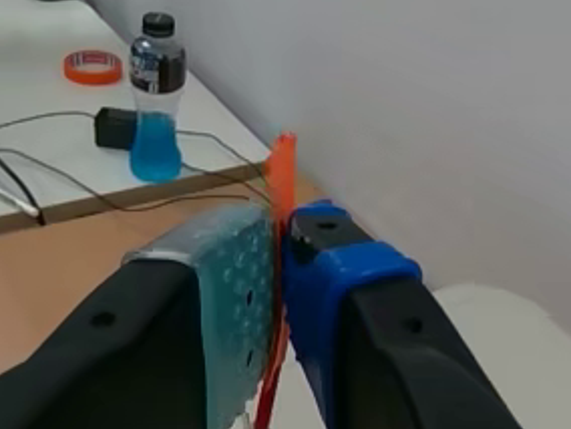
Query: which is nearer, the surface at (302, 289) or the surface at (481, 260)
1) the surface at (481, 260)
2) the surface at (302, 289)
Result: 2) the surface at (302, 289)
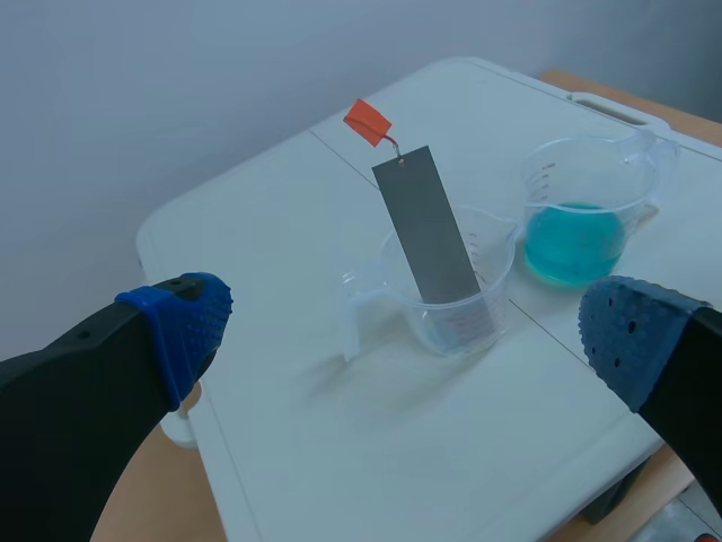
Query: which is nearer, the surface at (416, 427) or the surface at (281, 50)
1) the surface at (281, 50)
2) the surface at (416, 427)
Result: 2) the surface at (416, 427)
